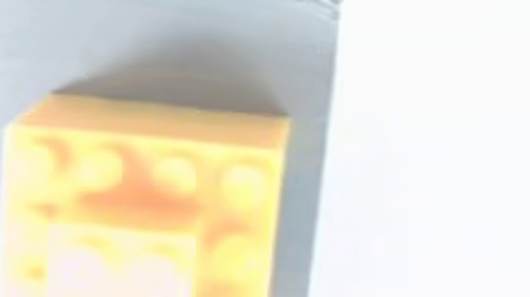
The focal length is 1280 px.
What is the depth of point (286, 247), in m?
0.165
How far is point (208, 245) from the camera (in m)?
0.145
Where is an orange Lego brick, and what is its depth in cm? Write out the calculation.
Location: (137, 203)
Endpoints: (4, 231), (273, 249)
Apparent span = √((273 − 4)² + (249 − 231)²) = 270 px
Actual span ≈ 3.2 cm
Depth = focal length × actual span ÷ apparent span = 1280 × 3.2 ÷ 270 = 15.2 cm
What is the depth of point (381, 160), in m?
0.158
